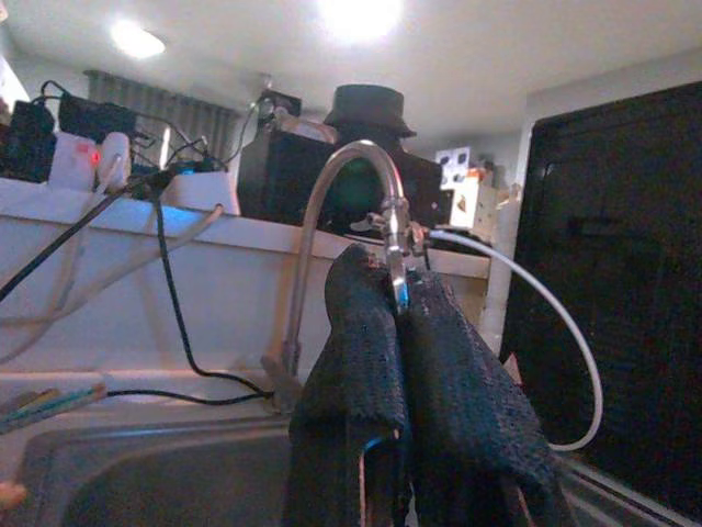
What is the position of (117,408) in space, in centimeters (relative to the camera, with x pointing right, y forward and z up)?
(-25.8, 48.0, -15.8)

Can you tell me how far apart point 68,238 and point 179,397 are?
0.693ft

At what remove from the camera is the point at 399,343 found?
74 mm

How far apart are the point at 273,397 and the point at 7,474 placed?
0.856ft

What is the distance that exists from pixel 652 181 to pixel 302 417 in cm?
54.8

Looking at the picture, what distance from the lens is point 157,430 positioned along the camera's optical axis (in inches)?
17.94

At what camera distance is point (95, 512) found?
34.6cm

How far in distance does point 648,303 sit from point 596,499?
0.21 m

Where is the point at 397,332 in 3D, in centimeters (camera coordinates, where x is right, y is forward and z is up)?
(0.8, 7.6, -1.2)

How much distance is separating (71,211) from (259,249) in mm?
200

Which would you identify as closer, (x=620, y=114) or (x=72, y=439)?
(x=72, y=439)

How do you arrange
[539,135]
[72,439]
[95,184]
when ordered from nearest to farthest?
[72,439], [95,184], [539,135]

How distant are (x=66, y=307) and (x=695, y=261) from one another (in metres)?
0.64

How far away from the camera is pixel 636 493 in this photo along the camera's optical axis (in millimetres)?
468

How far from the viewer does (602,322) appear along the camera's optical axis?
0.51 metres

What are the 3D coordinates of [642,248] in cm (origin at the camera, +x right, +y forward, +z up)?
(31.9, 48.3, 1.7)

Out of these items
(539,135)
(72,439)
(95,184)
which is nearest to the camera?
(72,439)

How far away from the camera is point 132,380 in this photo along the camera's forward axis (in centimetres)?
49.0

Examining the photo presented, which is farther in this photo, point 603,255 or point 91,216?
point 603,255

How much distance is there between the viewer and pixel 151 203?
0.48 meters

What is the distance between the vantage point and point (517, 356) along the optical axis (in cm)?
61.0

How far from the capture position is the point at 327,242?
23.43 inches

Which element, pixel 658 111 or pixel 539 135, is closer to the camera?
pixel 658 111
